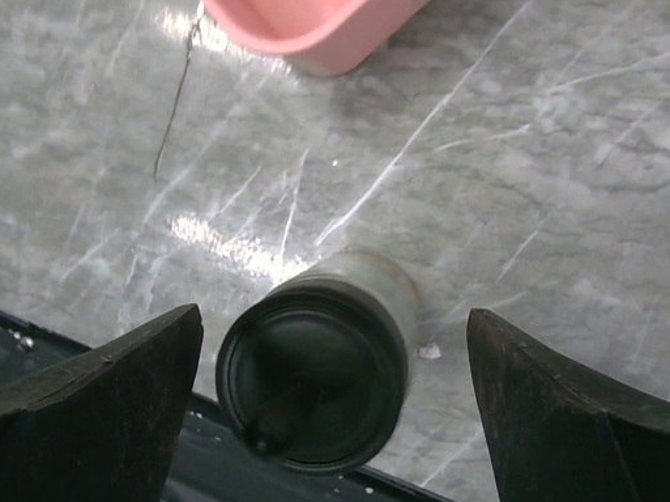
**Taking 110 mm as the threshold, is the point at [295, 135] beyond it from the camera? Return JSON.**
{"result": true}

**Taking 50 mm as the threshold, is the point at [615, 399] beyond it from the camera? Return JSON.**
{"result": true}

**Taking 80 mm as the threshold, is the point at [234, 386] beyond it from the camera? Return JSON.**
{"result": true}

**Taking 300 mm as the threshold, is the point at [269, 320] beyond it from the camera? Return JSON.**
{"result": false}

**Taking 400 mm as the threshold, is the point at [614, 42] beyond it from the camera? Return JSON.**
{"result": false}

**Taking 300 mm as the threshold, is the point at [504, 430] beyond it from the camera? Return JSON.**
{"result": false}

**Estimate the distance from the camera to the point at [483, 213]. Measure in millimetres. A rough figure will do. Return JSON.**
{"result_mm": 250}

